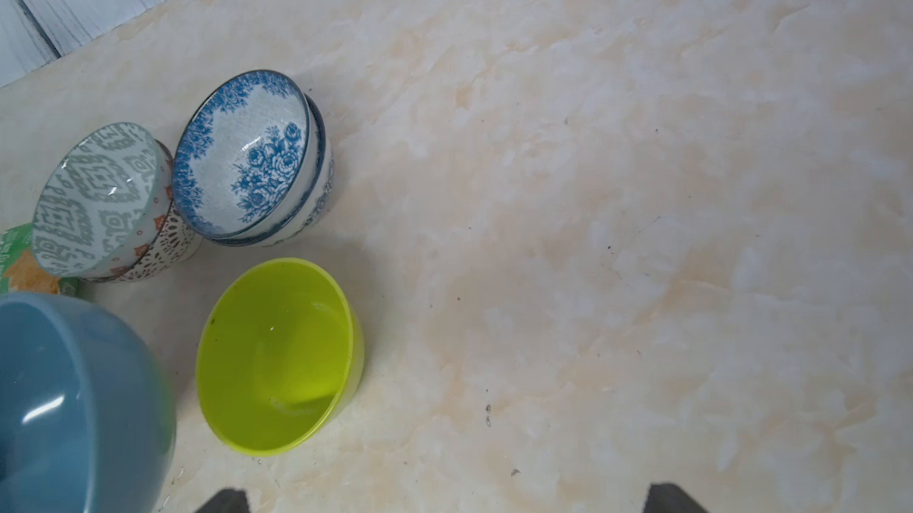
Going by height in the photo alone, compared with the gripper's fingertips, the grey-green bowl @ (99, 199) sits higher.
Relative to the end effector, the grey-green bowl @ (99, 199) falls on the left.
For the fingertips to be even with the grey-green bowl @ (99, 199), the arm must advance 247 millimeters.
